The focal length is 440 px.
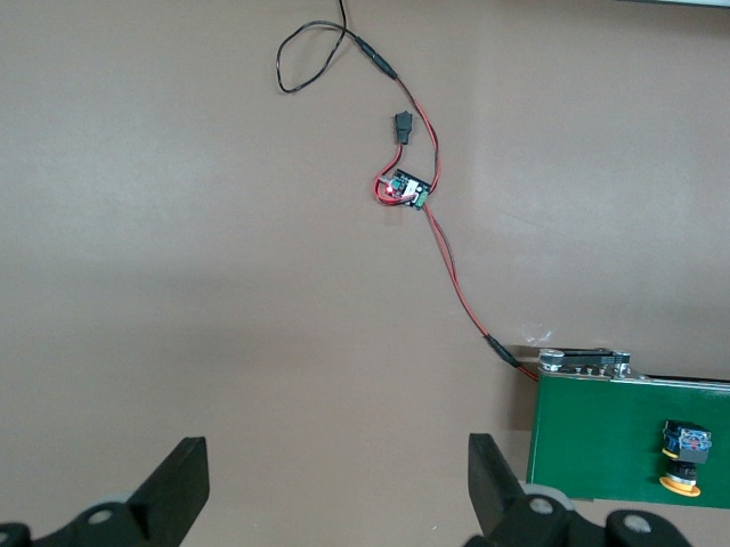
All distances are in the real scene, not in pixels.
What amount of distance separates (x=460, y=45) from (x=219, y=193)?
354mm

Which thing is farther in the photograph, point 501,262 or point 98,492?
point 98,492

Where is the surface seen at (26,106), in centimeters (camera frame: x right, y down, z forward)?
(-43.1, -21.7, 55.3)

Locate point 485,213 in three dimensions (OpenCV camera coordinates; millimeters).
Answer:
(150, -83, 568)

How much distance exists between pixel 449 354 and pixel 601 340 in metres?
0.203

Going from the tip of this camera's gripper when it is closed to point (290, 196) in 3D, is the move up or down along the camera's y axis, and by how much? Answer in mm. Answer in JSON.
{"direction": "up", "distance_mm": 167}

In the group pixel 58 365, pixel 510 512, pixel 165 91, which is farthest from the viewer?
pixel 58 365

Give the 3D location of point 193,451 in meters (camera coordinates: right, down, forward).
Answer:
(-0.055, 0.054, 0.137)

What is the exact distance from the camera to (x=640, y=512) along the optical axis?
99mm

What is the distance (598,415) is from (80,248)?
27.00 inches

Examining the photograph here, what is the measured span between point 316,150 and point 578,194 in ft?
1.114

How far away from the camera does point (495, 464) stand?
0.413 feet

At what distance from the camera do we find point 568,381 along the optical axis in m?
0.523

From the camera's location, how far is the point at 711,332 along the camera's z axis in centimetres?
58.1

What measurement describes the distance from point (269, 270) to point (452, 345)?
0.853 feet

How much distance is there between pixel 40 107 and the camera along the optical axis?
553mm

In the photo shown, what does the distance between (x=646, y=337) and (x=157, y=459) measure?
68.2cm

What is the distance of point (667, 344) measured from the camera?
0.584 m

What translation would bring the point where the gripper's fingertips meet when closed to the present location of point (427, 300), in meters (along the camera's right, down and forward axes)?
(0.087, -0.034, 0.417)

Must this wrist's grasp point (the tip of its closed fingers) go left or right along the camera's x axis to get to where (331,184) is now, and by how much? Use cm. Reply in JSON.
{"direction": "left", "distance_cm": 3.7}

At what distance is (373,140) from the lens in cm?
55.7

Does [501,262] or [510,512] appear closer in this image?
[510,512]

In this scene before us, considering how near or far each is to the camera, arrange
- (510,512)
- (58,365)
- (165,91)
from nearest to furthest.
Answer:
(510,512)
(165,91)
(58,365)

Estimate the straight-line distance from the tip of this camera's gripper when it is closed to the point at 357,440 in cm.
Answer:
46.6

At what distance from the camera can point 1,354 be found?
591 millimetres

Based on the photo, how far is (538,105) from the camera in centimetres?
55.1
